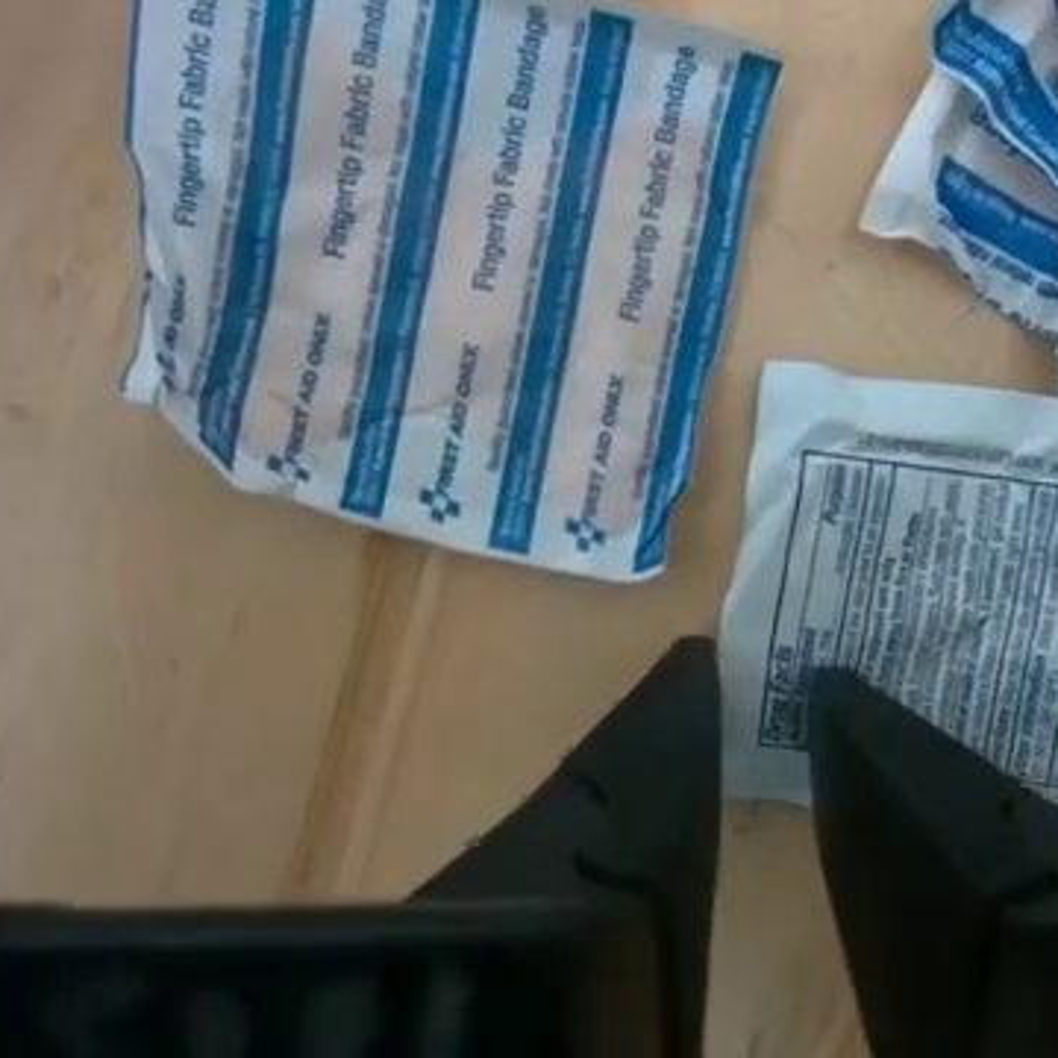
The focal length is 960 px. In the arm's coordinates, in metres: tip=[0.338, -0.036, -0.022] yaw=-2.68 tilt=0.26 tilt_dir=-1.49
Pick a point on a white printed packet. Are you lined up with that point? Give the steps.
White printed packet: pixel (950, 583)
Going straight down, the gripper lands at: (764, 705)
Error right in the picture ≈ 0.017 m
Error up in the picture ≈ 0.015 m
Picture right, in the arm's axes = (cos(yaw), sin(yaw)) = (cos(-2.68), sin(-2.68)) = (-0.895, -0.445)
Picture up, in the arm's axes = (-sin(yaw), cos(yaw)) = (0.445, -0.895)
Move = error right * picture right + error up * picture up = 0.017 * (-0.895, -0.445) + 0.015 * (0.445, -0.895) = (-0.009, -0.021) m
New position = tip + move = (0.338, -0.036) + (-0.009, -0.021) = (0.329, -0.057) m
Length of the move = sqrt((-0.009)^2 + (-0.021)^2) = 0.023 m
Lined up (within 0.02 m)? 0.023 >= 0.02, so no
